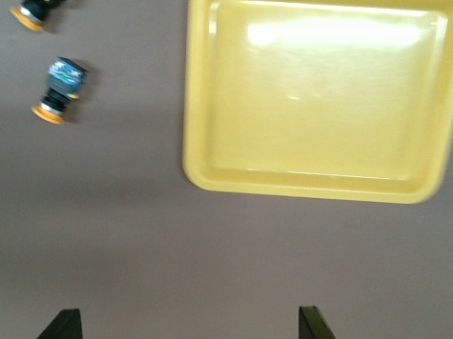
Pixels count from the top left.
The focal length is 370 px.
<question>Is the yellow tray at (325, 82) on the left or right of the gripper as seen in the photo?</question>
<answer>right</answer>
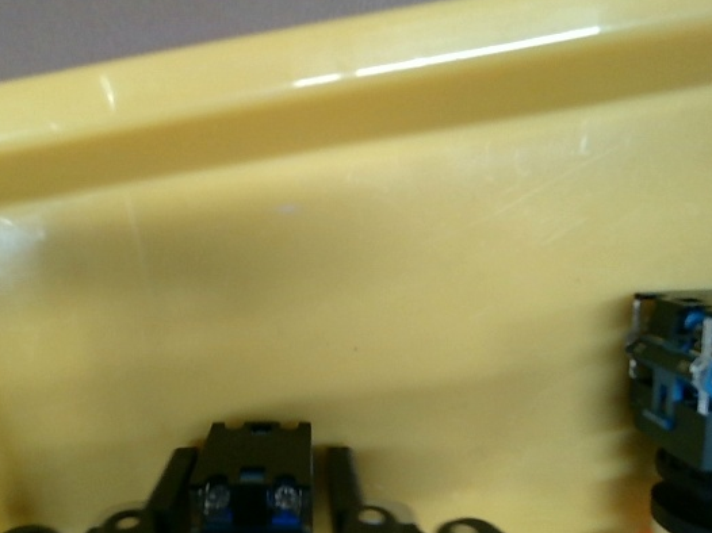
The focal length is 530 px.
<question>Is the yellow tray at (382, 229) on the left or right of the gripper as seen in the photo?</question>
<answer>right</answer>
